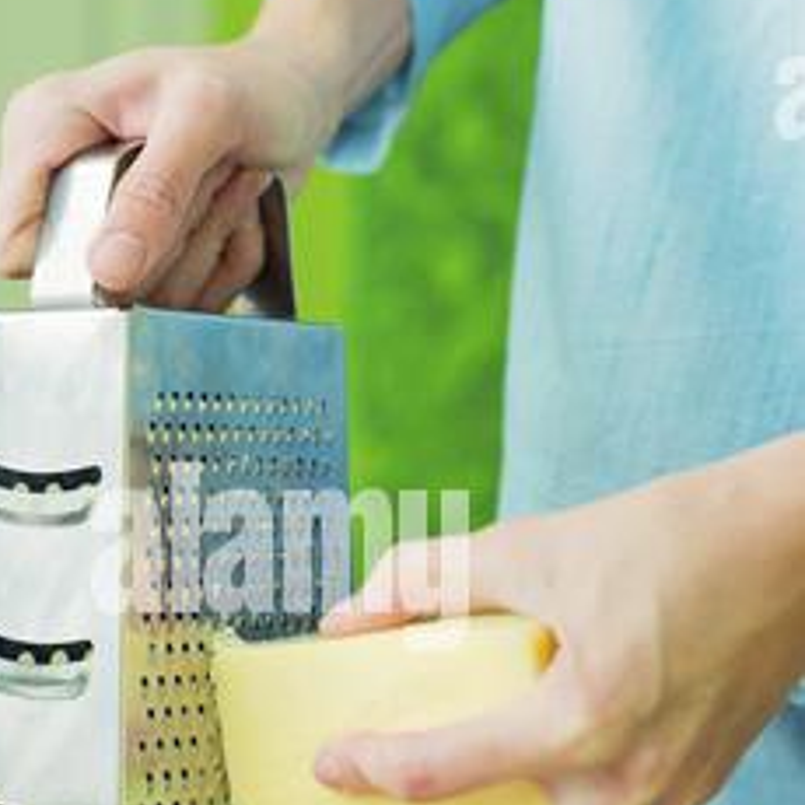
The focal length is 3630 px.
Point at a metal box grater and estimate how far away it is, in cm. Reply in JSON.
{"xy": [124, 642], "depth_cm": 95.4}
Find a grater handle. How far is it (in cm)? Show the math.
Location: (85, 222)
Edges: (43, 225), (288, 260)
Size in pixels = sqrt((288 - 43)**2 + (260 - 225)**2) = 247 px
Real size ~ 6.8 cm
Depth = focal length * real size / size in pixels = 3630 * 6.8 / 247 = 99.9 cm
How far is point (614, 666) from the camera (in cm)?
85.4
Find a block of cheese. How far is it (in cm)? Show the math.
Location: (376, 701)
Edges: (222, 736), (537, 677)
Size in pixels = sqrt((537 - 222)**2 + (736 - 677)**2) = 320 px
Real size ~ 8.2 cm
Depth = focal length * real size / size in pixels = 3630 * 8.2 / 320 = 93.0 cm
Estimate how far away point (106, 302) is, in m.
0.976
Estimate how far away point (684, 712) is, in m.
0.866
